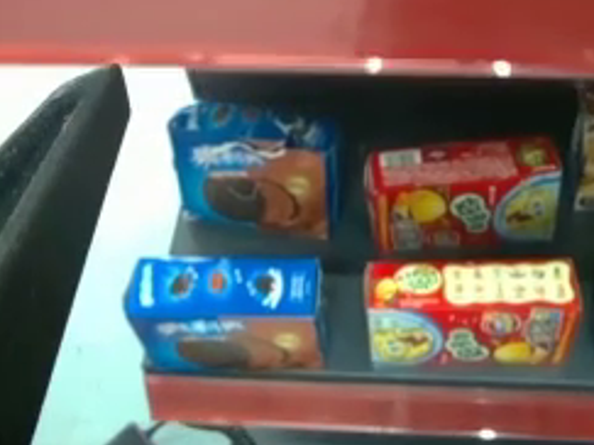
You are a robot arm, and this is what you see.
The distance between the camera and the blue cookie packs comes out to 0.553m.
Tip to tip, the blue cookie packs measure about 0.132m.
